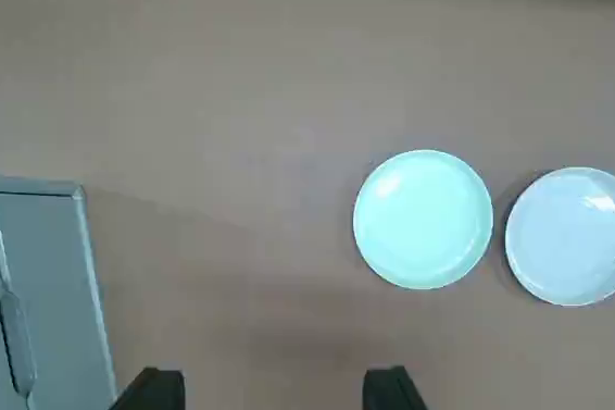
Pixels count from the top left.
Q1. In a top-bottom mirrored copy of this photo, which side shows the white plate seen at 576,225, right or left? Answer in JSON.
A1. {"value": "right"}

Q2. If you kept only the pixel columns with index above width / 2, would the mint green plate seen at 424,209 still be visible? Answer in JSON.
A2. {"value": "yes"}

